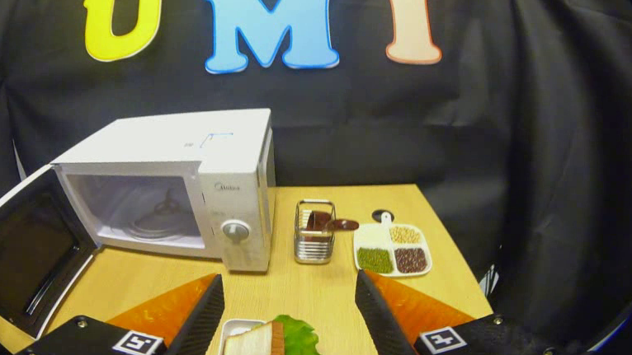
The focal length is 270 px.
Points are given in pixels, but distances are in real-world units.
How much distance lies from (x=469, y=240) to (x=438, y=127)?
19.40 inches

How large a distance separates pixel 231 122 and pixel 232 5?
36.5 cm

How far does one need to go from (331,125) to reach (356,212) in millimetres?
267

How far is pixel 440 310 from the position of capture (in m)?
0.10

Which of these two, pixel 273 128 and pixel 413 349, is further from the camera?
pixel 273 128

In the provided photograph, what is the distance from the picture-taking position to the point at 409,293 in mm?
117

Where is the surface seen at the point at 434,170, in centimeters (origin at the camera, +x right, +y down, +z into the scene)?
(37.3, -2.3, 77.0)

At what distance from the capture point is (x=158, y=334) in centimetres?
7.1

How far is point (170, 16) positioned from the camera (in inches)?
19.26

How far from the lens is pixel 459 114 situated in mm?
694

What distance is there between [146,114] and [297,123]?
0.43 m

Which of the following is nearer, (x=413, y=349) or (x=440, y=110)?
(x=413, y=349)

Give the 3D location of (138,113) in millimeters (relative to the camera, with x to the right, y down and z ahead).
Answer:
(-496, -204, 598)

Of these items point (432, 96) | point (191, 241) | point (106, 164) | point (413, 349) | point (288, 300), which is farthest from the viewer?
point (432, 96)

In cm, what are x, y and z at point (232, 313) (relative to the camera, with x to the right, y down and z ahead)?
(-13.2, 26.1, 37.1)

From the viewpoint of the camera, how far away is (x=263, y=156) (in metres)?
0.44

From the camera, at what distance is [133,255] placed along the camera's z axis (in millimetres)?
455

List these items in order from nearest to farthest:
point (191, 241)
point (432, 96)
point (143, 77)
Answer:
point (191, 241) → point (143, 77) → point (432, 96)

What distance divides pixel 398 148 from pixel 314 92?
0.30 meters

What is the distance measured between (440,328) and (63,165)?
570 millimetres

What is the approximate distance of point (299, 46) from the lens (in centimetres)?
59.3

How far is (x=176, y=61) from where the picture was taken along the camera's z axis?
55.7cm

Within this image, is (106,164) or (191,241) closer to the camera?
(106,164)
